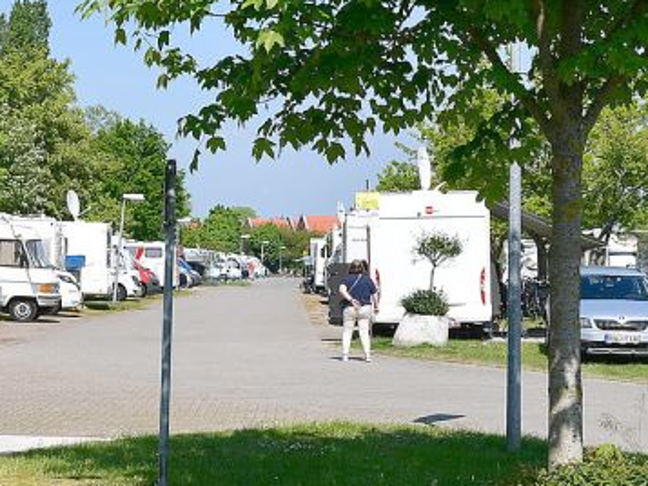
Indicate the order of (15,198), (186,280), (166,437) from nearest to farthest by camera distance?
(166,437)
(15,198)
(186,280)

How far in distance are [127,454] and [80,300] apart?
3160 centimetres

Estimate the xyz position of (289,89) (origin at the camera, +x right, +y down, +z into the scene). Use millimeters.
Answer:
(-197, -865, 8748)

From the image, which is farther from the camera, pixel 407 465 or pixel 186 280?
pixel 186 280

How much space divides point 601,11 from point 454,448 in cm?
456

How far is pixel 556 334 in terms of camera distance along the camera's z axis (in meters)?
9.01

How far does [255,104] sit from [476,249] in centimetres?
2383

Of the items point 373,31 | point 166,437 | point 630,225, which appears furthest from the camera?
point 630,225

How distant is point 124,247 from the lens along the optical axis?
58.2 meters

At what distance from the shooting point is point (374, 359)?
2634cm

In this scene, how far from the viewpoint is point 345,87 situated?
882 cm

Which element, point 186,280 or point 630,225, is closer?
point 630,225

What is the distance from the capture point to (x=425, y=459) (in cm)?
1189

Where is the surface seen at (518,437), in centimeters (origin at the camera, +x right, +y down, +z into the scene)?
(159, 160, 1282)

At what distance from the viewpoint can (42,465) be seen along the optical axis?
11789 millimetres

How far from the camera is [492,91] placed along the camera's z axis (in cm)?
979

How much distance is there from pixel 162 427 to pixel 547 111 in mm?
3131

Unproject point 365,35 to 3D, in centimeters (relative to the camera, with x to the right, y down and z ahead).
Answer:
(23, -114, 856)

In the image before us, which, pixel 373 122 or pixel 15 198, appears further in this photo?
pixel 15 198

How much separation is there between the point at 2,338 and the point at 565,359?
939 inches

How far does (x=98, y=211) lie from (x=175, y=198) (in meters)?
60.6

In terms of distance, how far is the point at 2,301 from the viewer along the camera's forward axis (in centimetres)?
3865

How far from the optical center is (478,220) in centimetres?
3192
